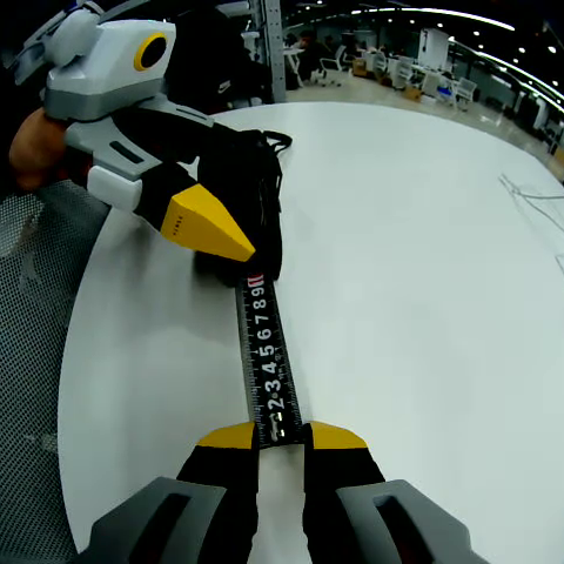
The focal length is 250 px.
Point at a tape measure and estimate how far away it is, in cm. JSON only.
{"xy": [270, 388], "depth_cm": 11.1}
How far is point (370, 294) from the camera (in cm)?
15.8
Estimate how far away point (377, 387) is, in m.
0.13
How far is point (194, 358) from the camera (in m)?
0.14
